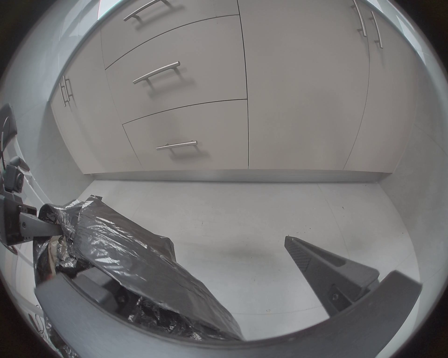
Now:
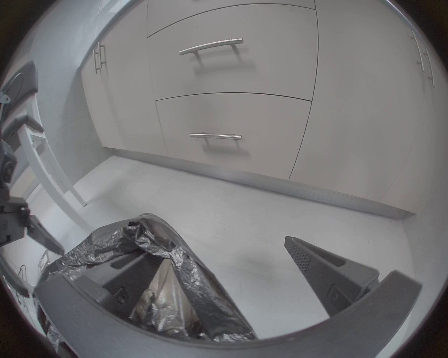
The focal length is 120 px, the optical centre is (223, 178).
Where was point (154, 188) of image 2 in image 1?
[138, 202]
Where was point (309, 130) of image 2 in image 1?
[252, 123]
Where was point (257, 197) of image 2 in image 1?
[227, 189]
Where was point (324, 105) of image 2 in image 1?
[259, 99]
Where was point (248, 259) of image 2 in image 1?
[226, 243]
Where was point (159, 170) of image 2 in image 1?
[140, 184]
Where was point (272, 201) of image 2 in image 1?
[242, 191]
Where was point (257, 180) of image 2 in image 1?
[224, 174]
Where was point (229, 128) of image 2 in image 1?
[186, 137]
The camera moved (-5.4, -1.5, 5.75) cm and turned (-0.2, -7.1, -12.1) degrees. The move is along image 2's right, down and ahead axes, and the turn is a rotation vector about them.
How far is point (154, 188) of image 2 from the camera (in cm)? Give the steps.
Match in image 1: (138, 202)
Lens distortion: too large to triangulate
Depth by eye ≈ 47.2 cm
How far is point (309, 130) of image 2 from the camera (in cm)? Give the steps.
Match in image 1: (252, 123)
Lens distortion: too large to triangulate
Depth by eye ≈ 22.6 cm
